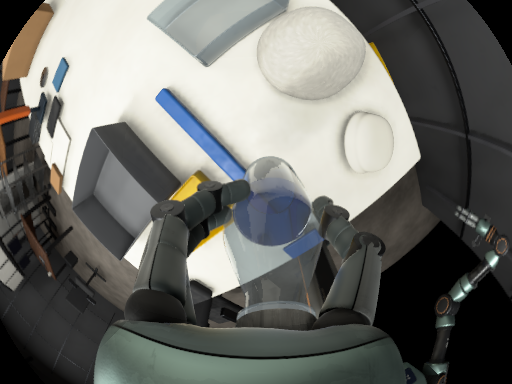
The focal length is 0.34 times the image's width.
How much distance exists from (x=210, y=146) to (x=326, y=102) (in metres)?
0.30

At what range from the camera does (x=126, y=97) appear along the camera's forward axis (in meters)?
0.34

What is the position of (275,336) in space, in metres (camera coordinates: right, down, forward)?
(0.004, 0.031, 0.028)

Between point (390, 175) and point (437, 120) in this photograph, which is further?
point (437, 120)

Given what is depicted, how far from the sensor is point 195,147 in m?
0.41

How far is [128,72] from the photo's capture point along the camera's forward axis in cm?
30.6

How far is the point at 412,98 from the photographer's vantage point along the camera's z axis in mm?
692

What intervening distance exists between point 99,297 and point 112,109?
5.20m

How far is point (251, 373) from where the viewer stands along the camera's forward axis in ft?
0.06

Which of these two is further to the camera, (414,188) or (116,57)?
(414,188)

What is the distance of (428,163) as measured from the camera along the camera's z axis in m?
0.91

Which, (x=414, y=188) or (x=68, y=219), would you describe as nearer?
(x=414, y=188)

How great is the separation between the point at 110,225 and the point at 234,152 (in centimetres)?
54.7

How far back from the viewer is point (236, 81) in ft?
1.11

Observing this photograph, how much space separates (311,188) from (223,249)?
344 millimetres

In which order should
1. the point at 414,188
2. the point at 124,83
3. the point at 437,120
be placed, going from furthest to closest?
1. the point at 414,188
2. the point at 437,120
3. the point at 124,83

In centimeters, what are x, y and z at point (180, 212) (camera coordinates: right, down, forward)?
(-3.4, 0.9, 7.3)

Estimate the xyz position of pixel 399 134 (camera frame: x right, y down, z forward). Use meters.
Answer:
(0.432, -0.173, 0.371)

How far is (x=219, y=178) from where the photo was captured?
44.3 cm

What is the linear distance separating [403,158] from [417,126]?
941mm

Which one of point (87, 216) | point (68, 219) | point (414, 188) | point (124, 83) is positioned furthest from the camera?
point (68, 219)

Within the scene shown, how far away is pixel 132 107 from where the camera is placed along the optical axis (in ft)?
1.16

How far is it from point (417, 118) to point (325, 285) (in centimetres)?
129.7
